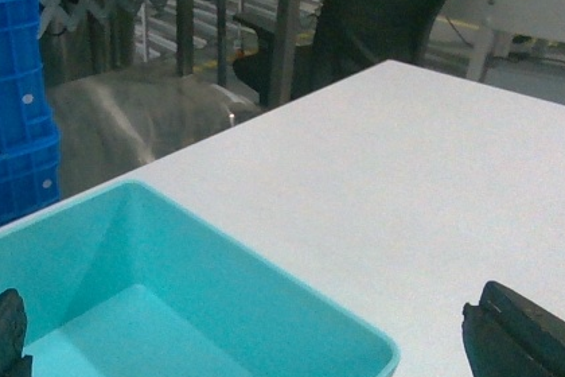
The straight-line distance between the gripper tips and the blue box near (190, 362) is 12.1 inches.
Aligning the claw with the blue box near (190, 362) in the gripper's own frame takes 0.7 inches to the left and 9.5 inches down.
